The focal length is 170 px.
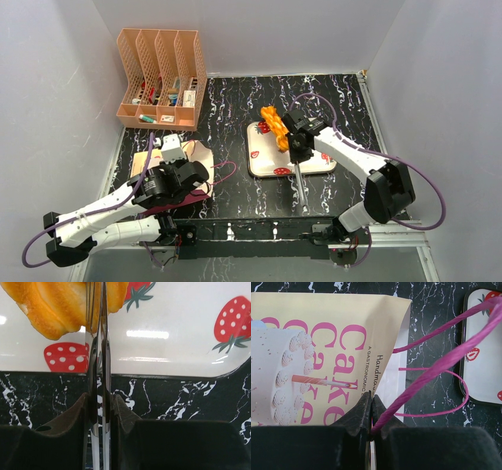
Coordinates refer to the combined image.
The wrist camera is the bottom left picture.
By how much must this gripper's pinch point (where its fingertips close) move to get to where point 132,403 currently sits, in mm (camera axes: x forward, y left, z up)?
(117, -32, -24)

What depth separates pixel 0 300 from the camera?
0.17 meters

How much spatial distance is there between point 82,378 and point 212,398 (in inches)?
7.82

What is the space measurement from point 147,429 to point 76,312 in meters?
0.10

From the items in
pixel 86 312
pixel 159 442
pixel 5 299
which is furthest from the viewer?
pixel 5 299

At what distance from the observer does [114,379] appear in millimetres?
238

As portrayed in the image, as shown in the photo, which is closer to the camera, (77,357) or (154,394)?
(77,357)

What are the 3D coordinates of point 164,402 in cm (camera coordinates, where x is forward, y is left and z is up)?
(26.8, -5.9, -4.1)

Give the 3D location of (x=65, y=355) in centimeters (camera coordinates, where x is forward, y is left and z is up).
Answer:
(20.9, 7.6, 2.5)

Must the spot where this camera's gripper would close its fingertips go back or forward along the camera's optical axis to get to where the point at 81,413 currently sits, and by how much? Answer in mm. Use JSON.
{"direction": "back", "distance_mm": 55}

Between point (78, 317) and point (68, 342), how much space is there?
0.10 metres

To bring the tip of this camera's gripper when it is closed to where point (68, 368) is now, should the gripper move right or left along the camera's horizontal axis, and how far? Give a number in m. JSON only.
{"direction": "left", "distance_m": 0.052}

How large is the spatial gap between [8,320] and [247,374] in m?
0.32

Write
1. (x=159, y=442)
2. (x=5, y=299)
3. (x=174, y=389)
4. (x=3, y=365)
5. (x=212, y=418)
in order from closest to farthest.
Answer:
(x=159, y=442) < (x=5, y=299) < (x=3, y=365) < (x=174, y=389) < (x=212, y=418)

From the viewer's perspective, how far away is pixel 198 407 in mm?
279

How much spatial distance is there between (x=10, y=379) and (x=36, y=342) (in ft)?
0.24

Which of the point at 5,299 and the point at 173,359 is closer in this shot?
the point at 5,299

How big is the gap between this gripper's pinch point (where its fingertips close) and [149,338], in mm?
101

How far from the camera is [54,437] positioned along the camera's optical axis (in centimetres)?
4.2

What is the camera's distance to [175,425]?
0.04m

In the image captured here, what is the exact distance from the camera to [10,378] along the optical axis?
0.22m

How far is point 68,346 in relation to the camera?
0.20 meters

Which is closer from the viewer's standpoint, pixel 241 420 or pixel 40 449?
pixel 40 449

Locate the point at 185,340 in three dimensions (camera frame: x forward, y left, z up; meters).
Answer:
(0.214, -0.072, 0.043)

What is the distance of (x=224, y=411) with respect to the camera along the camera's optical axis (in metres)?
0.29

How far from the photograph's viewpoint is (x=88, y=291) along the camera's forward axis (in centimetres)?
10.5

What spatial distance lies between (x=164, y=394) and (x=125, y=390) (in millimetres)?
59
